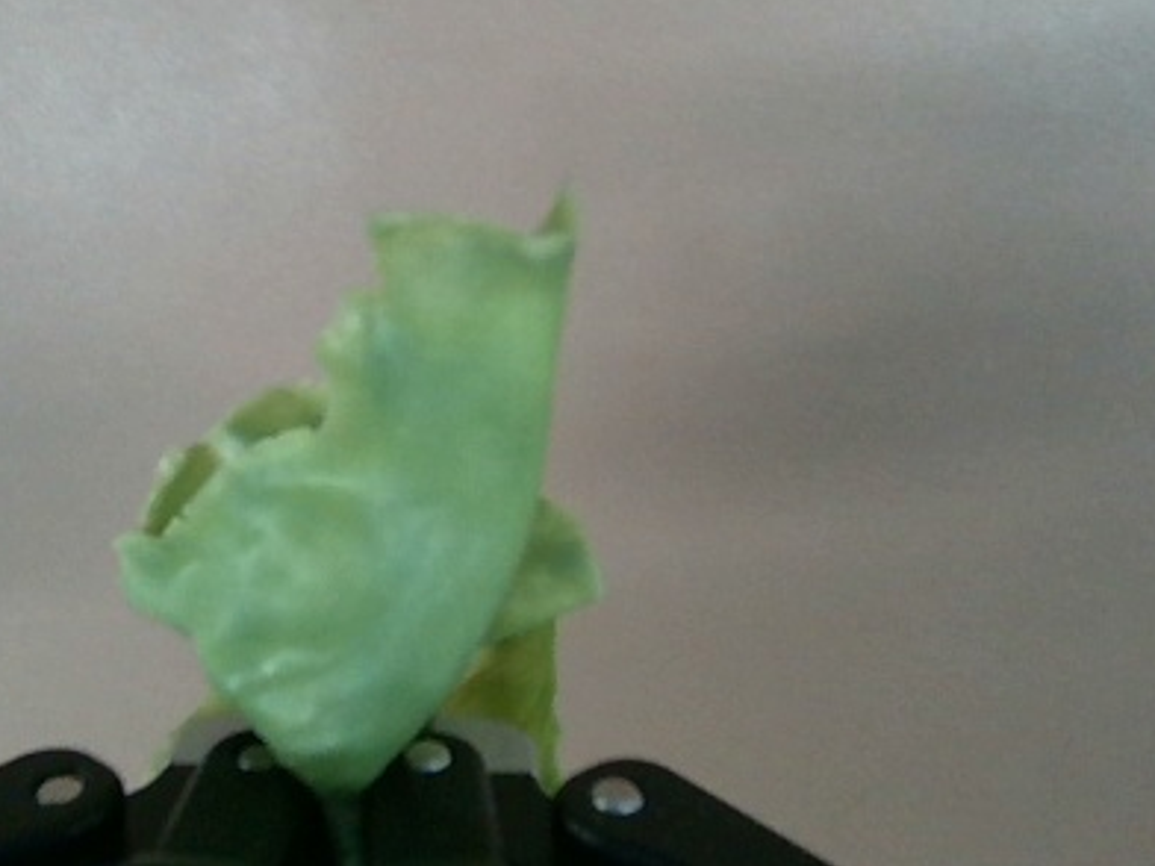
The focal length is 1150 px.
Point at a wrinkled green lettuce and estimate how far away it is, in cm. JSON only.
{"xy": [357, 546], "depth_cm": 11.9}
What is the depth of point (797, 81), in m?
0.347
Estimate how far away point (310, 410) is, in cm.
14.0
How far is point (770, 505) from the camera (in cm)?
36.7
